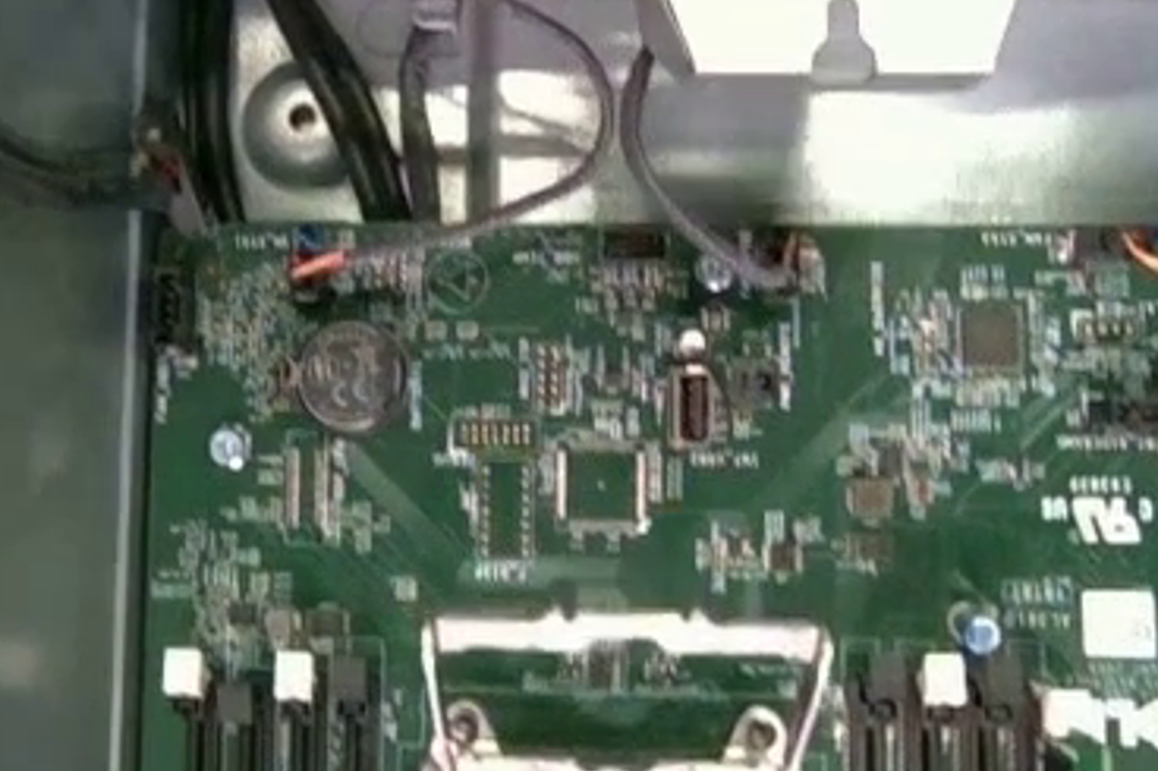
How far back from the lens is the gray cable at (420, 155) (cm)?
Looks like 26.1 cm.
